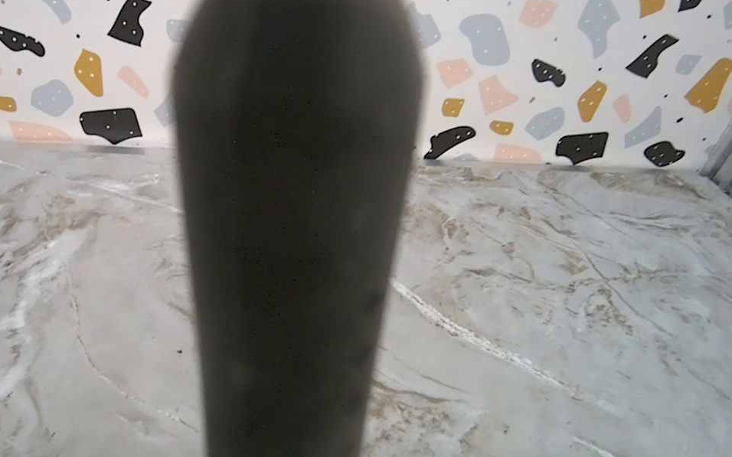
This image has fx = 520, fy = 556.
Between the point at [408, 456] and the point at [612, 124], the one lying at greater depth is the point at [612, 124].
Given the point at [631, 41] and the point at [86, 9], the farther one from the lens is the point at [631, 41].
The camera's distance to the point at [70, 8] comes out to 41.6 cm.
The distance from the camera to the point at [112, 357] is 29.3 cm.
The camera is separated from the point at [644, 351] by 39.8 cm.
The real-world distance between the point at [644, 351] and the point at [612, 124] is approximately 29.0 cm.
